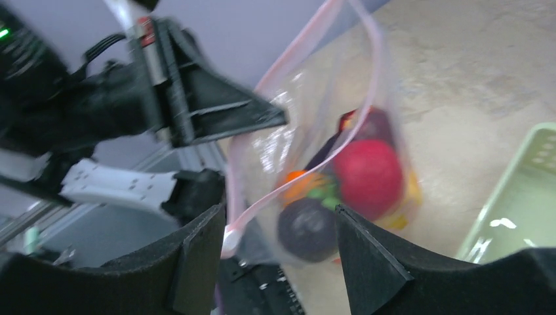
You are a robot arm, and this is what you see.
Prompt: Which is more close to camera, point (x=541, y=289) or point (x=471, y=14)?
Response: Point (x=541, y=289).

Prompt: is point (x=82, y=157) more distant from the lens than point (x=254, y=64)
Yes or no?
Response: No.

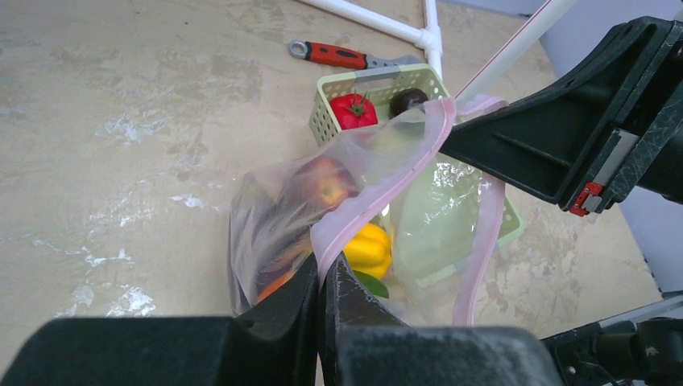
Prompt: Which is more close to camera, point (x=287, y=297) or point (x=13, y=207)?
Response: Point (x=287, y=297).

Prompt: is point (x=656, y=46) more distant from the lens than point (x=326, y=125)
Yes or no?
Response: No.

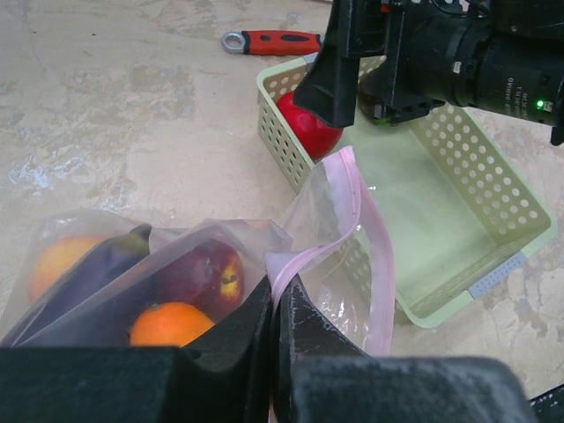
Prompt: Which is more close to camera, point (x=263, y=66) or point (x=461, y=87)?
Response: Point (x=461, y=87).

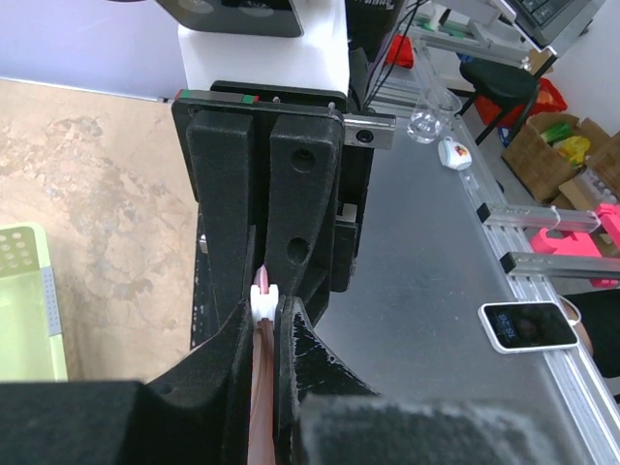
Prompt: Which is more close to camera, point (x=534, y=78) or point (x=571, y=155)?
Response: Point (x=534, y=78).

